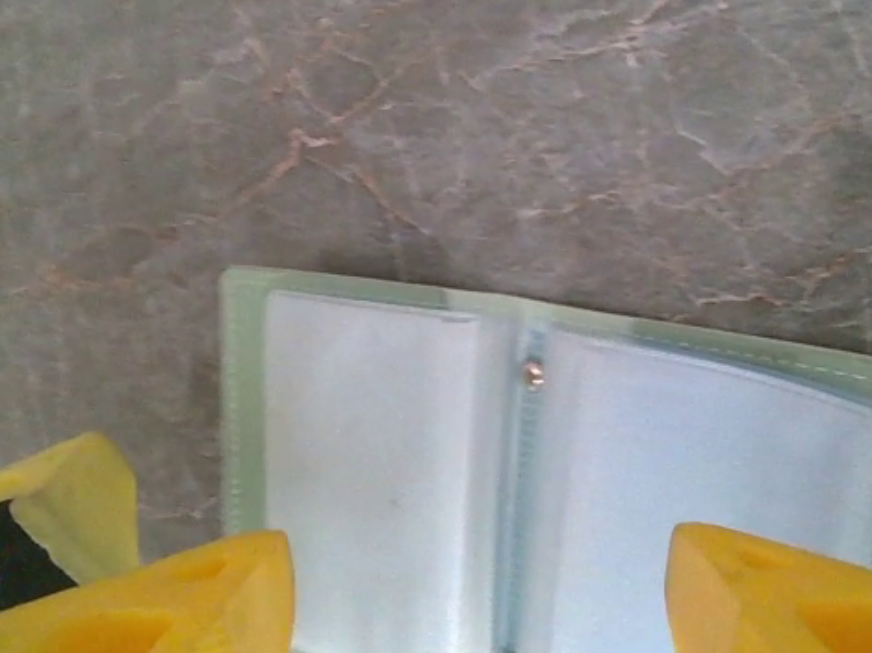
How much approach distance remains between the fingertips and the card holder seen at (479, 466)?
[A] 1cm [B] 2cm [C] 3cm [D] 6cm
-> D
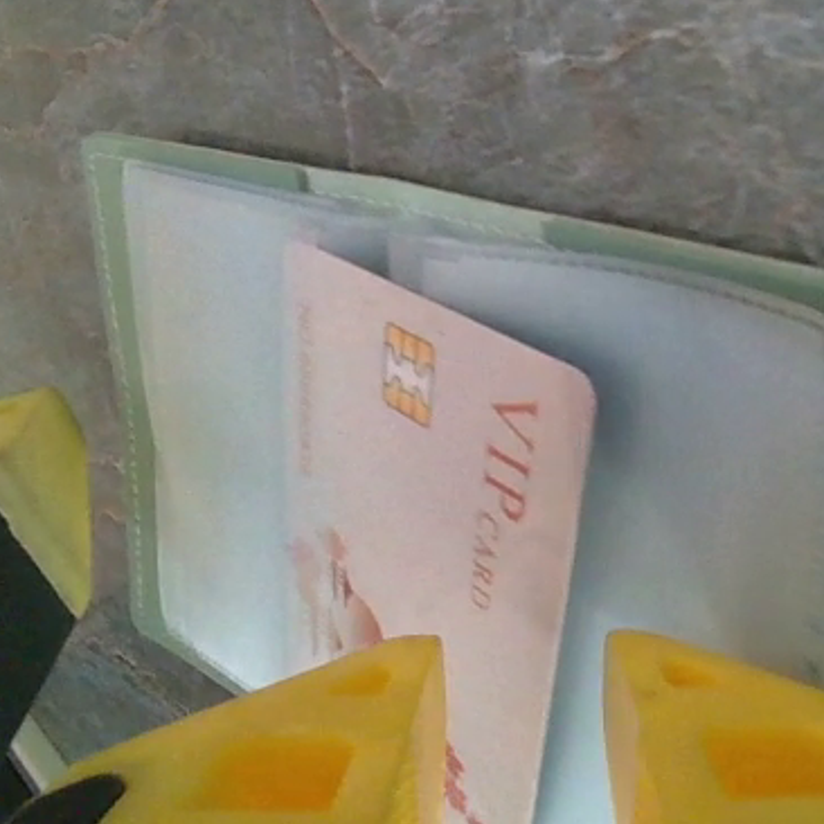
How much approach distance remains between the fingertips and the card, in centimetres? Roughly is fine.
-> 3cm.
